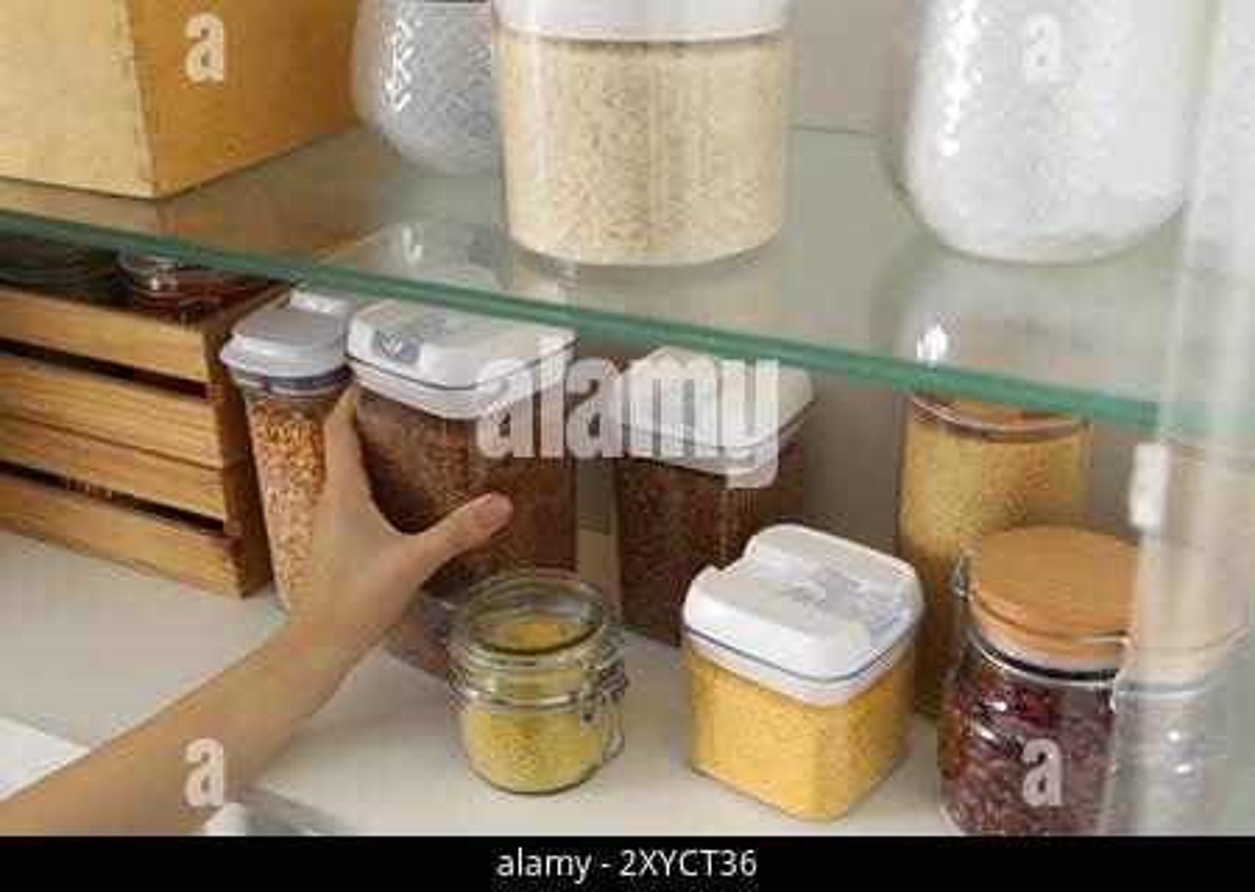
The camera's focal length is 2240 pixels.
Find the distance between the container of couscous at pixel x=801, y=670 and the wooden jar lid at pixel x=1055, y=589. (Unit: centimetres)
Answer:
~11.9 centimeters
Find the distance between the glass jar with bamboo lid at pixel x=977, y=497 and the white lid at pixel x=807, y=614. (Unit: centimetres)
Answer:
~9.8 centimeters
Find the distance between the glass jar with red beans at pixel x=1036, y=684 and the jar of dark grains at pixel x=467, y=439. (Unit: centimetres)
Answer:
~30.2 centimeters
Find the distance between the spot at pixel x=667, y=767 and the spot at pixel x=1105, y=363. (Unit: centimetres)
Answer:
~32.6 centimeters
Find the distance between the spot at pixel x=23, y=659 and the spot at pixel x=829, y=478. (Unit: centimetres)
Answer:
~43.9 centimeters
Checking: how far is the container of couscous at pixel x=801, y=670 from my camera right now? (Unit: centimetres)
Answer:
~101.3 centimeters
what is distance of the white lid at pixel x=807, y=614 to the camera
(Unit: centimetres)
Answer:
~102.8 centimeters
